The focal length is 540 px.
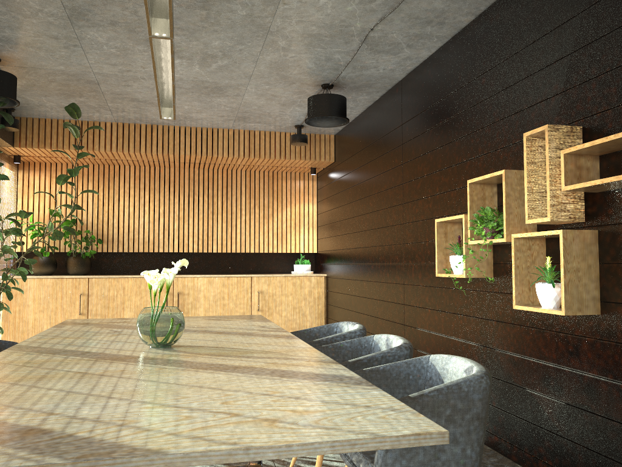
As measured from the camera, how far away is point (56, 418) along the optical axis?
1.79 metres

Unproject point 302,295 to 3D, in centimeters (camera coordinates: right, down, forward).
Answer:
(-13, 102, 886)

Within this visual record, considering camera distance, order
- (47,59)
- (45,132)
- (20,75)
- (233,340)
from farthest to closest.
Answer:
(45,132) > (20,75) > (47,59) > (233,340)

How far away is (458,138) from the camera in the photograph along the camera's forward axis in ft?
15.6

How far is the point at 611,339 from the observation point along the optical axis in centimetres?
305

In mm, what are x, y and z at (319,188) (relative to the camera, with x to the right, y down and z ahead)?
(155, -785, 9474)

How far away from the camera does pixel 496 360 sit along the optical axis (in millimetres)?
4146

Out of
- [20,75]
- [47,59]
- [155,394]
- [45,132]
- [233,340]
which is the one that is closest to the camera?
[155,394]

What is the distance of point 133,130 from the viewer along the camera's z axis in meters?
7.86

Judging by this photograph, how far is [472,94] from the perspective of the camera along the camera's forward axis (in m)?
4.54

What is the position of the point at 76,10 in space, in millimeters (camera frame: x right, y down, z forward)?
(-1897, -1808, 4364)

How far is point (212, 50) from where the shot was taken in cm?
520

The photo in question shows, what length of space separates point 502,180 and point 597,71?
1.01m

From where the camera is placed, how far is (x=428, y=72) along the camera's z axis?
17.5 feet

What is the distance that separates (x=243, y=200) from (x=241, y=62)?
403 centimetres

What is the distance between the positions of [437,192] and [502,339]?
160 centimetres

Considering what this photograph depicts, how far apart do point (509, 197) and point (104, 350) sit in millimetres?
2781

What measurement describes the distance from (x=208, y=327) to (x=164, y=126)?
451 cm

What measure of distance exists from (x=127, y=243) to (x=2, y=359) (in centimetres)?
612

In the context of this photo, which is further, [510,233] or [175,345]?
[510,233]

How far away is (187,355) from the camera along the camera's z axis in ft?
9.90

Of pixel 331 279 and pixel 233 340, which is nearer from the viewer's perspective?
pixel 233 340

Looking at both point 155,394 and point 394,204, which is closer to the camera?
point 155,394
